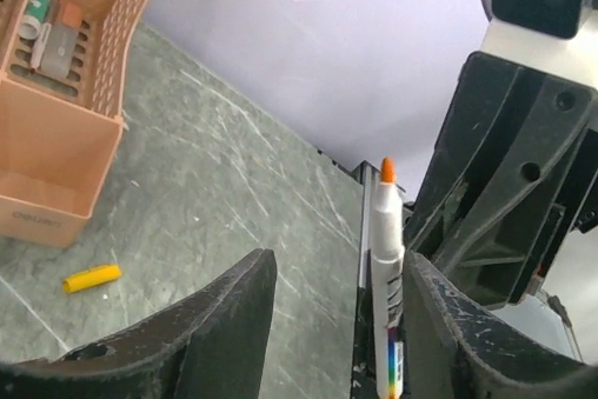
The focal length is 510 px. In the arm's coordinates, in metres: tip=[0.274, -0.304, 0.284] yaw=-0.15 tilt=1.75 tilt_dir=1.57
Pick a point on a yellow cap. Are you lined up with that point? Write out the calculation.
Yellow cap: pixel (92, 277)
Spot straight below the gripper: (338, 260)
Error right in the picture ~ -0.044 m
Error up in the picture ~ 0.161 m, ignoring height (the point only appears below the landing spot because of the viewpoint)
Picture right, in the arm's axes = (cos(yaw), sin(yaw)) = (cos(-0.15), sin(-0.15)) = (0.989, -0.149)
Picture up, in the arm's axes = (-sin(yaw), cos(yaw)) = (0.149, 0.989)
Move = error right * picture right + error up * picture up = -0.044 * (0.989, -0.149) + 0.161 * (0.149, 0.989) = (-0.020, 0.166) m
Goal = tip + move = (0.274, -0.304) + (-0.020, 0.166) = (0.254, -0.138) m
Length of the move = sqrt((-0.020)**2 + 0.166**2) = 0.167 m
Lined up (within 0.02 m)? 0.167 >= 0.02, so no
